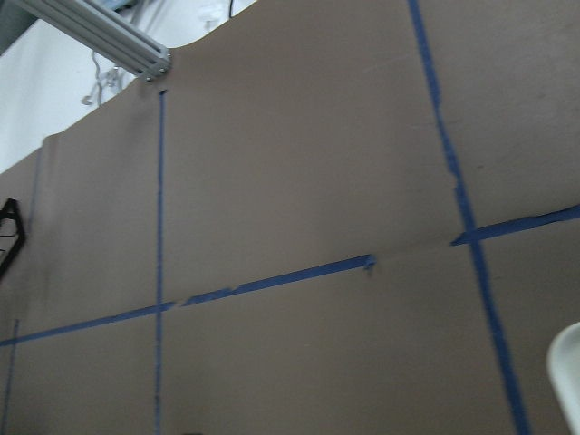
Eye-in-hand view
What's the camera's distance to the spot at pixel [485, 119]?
approximately 14.4 inches

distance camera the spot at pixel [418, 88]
approximately 16.2 inches

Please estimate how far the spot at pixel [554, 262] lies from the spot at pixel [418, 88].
approximately 7.9 inches

